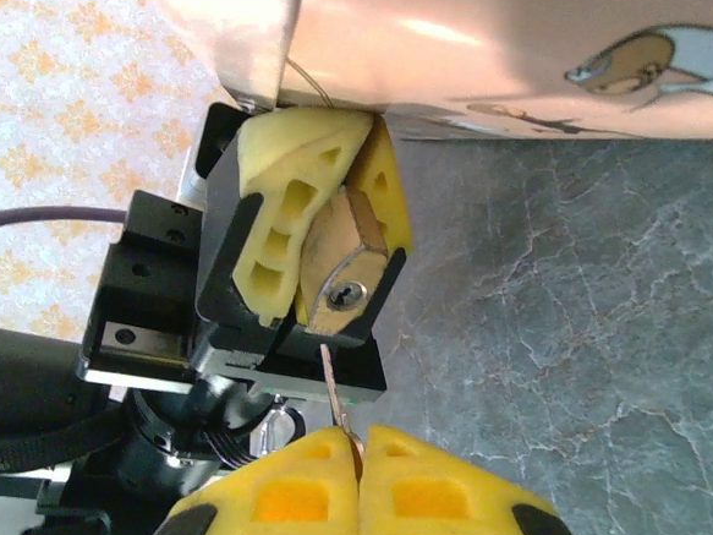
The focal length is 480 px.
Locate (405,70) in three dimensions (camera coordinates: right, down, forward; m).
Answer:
(0.009, -0.036, 0.088)

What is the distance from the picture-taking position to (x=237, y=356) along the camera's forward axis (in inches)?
5.61

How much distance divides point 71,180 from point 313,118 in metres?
0.658

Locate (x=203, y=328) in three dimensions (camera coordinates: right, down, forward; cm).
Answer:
(-4.5, 1.8, 14.1)

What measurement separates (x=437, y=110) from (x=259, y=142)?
0.049 m

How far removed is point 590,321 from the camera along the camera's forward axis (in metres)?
0.128

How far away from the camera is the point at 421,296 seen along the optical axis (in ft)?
0.743

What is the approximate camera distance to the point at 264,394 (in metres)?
0.176

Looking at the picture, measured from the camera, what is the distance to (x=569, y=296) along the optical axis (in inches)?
5.38

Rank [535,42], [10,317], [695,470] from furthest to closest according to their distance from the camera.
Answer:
1. [10,317]
2. [695,470]
3. [535,42]

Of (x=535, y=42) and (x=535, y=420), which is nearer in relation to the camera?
(x=535, y=42)

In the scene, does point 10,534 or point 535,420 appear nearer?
point 535,420

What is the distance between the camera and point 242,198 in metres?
0.124

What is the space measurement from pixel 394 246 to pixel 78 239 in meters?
0.652

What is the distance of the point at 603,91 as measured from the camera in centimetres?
7.7

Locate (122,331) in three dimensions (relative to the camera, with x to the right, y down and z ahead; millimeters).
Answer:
(-73, 20, 149)

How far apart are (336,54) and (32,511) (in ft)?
0.833

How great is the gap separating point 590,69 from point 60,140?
0.747 meters

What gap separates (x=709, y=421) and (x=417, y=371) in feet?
0.445

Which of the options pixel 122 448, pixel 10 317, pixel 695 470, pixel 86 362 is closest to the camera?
pixel 695 470

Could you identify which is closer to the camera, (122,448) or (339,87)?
(339,87)

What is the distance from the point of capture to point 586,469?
124 mm

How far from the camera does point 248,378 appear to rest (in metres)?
0.153
